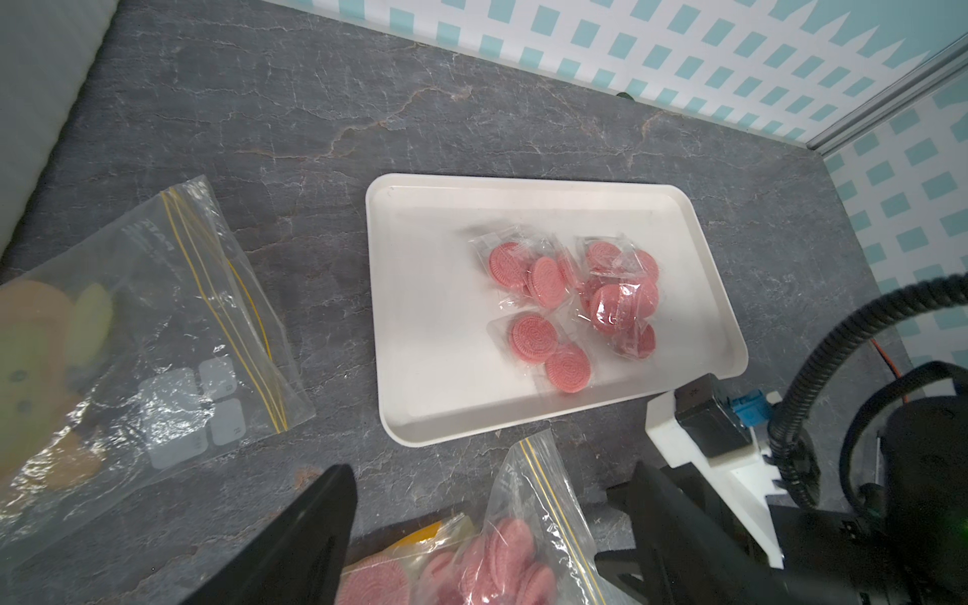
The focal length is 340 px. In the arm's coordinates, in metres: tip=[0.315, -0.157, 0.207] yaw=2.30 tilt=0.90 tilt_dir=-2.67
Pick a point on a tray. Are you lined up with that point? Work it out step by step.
Tray: at (430, 314)
Where the gripper would land if lowered straight down: (412, 458)
Offset right in the picture ≈ 0.006 m
Offset up in the picture ≈ 0.110 m
Picture right, in the arm's axes = (cos(yaw), sin(yaw)) = (cos(2.30), sin(2.30)) = (-0.666, 0.746)
Picture up, in the arm's axes = (-sin(yaw), cos(yaw)) = (-0.746, -0.666)
Move = offset right × picture right + offset up × picture up = 0.006 × (-0.666, 0.746) + 0.110 × (-0.746, -0.666) = (-0.086, -0.069) m
Target = tip + move = (0.315, -0.157) + (-0.086, -0.069) = (0.229, -0.226) m
Distance to move = √((-0.086)² + (-0.069)²) = 0.110 m
Lined up (within 0.02 m)? 0.110 ≥ 0.02, so no
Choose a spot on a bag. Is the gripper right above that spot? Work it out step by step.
Bag: at (523, 523)
Where the gripper would land if lowered straight down: (412, 458)
Offset right in the picture ≈ 0.085 m
Offset up in the picture ≈ -0.042 m
Picture right, in the arm's axes = (cos(yaw), sin(yaw)) = (cos(2.30), sin(2.30)) = (-0.666, 0.746)
Picture up, in the arm's axes = (-sin(yaw), cos(yaw)) = (-0.746, -0.666)
Move = offset right × picture right + offset up × picture up = 0.085 × (-0.666, 0.746) + (-0.042) × (-0.746, -0.666) = (-0.025, 0.091) m
Target = tip + move = (0.315, -0.157) + (-0.025, 0.091) = (0.290, -0.066) m
Distance to move = √((-0.025)² + 0.091²) = 0.094 m
Lined up (within 0.02 m)? 0.094 ≥ 0.02, so no
